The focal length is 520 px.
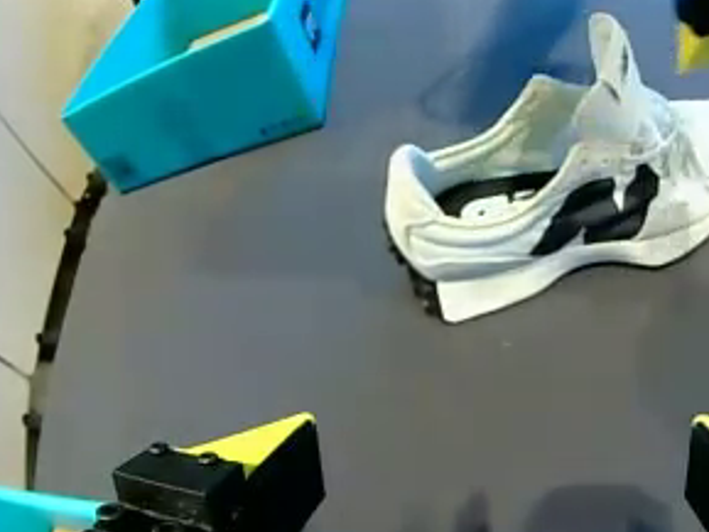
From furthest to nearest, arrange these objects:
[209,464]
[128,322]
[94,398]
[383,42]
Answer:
[383,42], [128,322], [94,398], [209,464]

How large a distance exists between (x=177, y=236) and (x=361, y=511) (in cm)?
34.9

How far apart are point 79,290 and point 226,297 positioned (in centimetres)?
24.6

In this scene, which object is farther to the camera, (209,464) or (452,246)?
(452,246)

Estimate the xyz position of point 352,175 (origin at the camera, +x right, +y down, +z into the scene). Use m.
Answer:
(-0.004, -0.085, 0.487)

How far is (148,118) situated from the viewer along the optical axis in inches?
21.11

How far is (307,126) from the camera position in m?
0.548

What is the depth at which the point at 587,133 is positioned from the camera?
0.282m

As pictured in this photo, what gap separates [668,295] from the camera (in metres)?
0.306

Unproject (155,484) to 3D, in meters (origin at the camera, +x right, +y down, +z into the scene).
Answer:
(-0.035, 0.035, 0.076)

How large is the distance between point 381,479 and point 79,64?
2561mm

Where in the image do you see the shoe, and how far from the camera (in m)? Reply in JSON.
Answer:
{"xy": [575, 180], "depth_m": 0.281}

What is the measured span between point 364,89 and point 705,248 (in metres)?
0.399

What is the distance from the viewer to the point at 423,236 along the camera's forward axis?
0.310 metres

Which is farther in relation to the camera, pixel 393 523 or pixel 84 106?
pixel 84 106

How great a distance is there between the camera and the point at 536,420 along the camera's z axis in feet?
0.989

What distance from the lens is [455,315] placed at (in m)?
0.355

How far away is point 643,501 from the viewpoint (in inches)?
9.71
